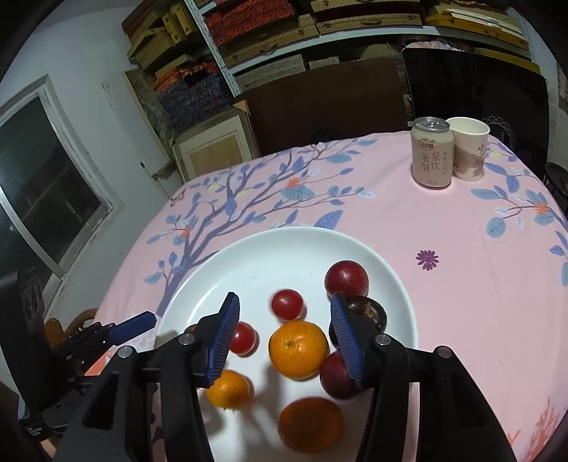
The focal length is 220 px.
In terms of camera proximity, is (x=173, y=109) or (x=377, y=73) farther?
(x=173, y=109)

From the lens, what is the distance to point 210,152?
1.261 m

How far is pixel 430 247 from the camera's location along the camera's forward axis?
201 mm

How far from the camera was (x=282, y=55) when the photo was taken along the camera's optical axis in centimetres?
88.0

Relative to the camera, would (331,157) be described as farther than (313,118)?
No

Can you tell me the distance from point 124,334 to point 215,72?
57.07 inches

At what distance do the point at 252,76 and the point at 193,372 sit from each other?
1.323 m

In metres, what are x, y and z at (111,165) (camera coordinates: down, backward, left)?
(-0.420, -0.990, 1.063)

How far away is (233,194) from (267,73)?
0.954m

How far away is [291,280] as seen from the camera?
230 mm

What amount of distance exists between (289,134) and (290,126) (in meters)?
0.053

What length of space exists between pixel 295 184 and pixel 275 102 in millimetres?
904

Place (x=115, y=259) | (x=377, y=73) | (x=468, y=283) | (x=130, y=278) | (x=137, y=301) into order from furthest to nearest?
1. (x=115, y=259)
2. (x=377, y=73)
3. (x=130, y=278)
4. (x=137, y=301)
5. (x=468, y=283)

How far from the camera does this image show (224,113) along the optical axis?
111.9 cm

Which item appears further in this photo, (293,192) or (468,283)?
(293,192)

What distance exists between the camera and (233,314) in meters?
0.101

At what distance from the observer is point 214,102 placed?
1182 mm

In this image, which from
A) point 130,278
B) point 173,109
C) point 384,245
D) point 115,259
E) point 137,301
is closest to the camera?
point 384,245

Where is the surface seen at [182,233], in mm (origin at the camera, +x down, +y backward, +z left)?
(3, -406, 205)

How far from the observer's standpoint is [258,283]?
24.2cm

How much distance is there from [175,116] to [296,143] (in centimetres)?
94.2

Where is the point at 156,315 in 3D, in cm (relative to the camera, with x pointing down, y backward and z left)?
(12.5, -27.1, 19.4)

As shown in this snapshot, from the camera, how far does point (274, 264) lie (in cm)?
24.9
